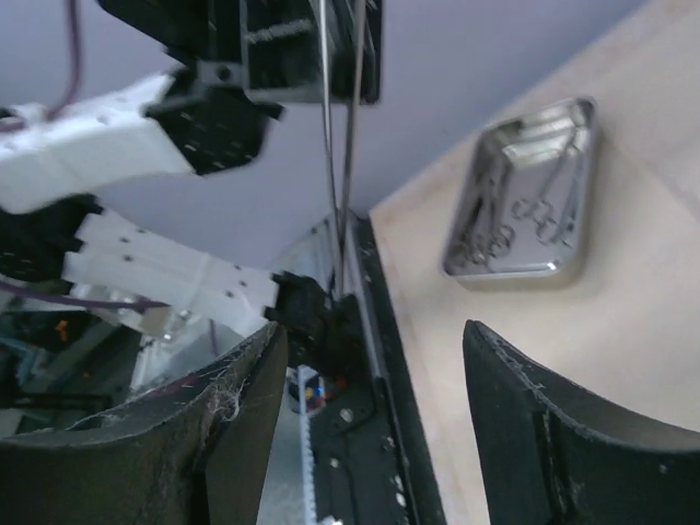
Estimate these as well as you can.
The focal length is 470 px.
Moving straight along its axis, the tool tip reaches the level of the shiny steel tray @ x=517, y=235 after 0.302 m.
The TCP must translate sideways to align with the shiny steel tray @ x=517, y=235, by 0.157 m right.
